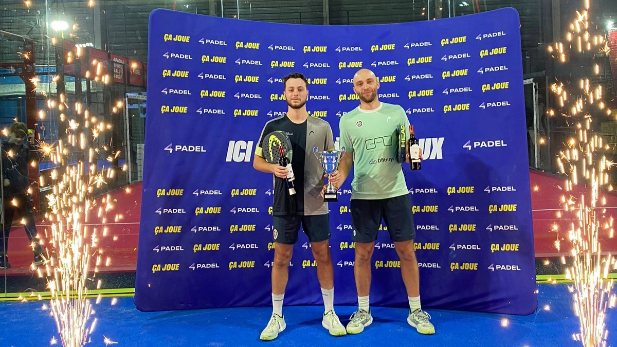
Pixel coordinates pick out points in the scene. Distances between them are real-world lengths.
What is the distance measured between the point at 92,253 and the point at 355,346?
379 cm

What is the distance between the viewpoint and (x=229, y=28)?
3787mm

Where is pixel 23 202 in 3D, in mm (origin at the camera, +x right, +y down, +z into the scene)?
(-3073, 310, 5129)

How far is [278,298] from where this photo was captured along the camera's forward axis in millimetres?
3258

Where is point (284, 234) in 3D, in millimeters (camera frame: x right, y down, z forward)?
(-160, 409, 3180)

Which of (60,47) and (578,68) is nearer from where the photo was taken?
(60,47)

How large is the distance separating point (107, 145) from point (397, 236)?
186 inches

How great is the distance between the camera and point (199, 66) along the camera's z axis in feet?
12.2

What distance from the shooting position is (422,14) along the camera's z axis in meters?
5.09

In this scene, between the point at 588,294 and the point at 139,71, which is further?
the point at 139,71

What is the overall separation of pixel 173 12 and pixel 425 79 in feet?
6.64

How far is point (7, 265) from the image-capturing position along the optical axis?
15.9ft

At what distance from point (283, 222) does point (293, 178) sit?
317 mm

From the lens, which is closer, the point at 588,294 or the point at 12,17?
the point at 588,294

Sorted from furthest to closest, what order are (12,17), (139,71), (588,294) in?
(139,71)
(12,17)
(588,294)

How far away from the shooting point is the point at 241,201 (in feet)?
12.5

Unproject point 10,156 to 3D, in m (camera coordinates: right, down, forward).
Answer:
(-2.96, -0.17, 4.73)

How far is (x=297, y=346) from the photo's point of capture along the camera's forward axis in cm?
306

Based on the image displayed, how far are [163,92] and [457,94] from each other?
2264mm

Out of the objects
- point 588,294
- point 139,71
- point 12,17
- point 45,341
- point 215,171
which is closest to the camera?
point 588,294

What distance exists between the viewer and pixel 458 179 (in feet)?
12.0

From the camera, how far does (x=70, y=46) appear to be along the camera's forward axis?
17.1ft

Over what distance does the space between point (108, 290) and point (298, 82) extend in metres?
2.66
